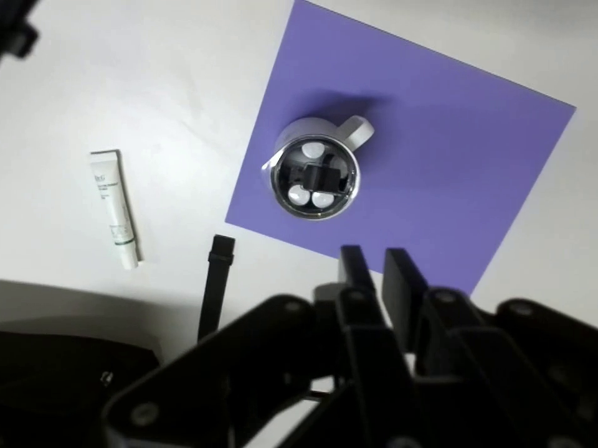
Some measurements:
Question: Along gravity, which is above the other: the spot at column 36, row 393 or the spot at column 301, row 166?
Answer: The spot at column 36, row 393.

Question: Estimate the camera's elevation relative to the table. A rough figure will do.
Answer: 51 cm.

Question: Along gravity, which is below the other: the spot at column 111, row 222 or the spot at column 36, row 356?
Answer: The spot at column 111, row 222.

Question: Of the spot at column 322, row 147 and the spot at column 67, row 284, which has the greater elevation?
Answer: The spot at column 322, row 147.

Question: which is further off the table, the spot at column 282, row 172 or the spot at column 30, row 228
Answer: The spot at column 282, row 172.

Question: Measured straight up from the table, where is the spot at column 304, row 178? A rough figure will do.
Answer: 9 cm.

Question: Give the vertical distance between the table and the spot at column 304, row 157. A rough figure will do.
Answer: 8 cm.

